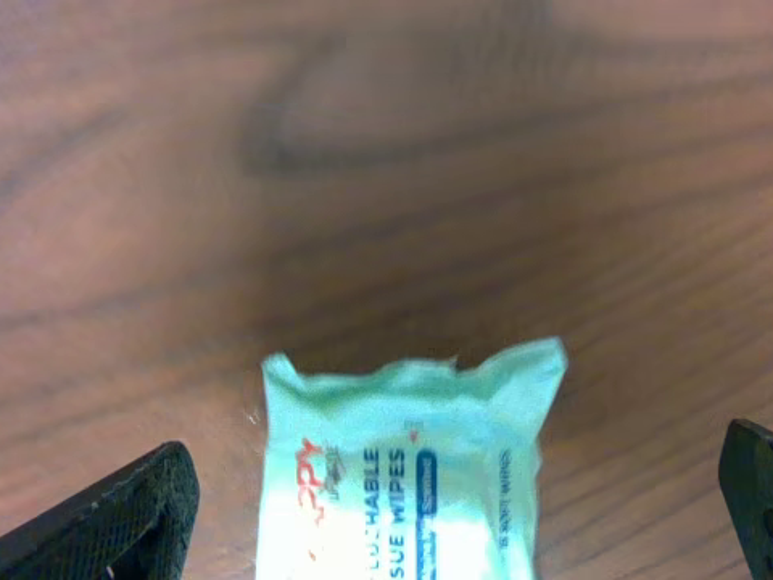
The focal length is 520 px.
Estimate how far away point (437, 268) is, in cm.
16.5
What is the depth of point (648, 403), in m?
0.162
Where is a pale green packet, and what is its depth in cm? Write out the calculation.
Location: (401, 466)
Opposite edges: (266, 459), (538, 459)
Apparent size = 538 - 266 = 272 px
True size: about 7.8 cm
Distance = focal length * true size / apparent size = 520 * 7.8 / 272 = 14.9 cm
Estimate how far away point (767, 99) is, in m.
0.180
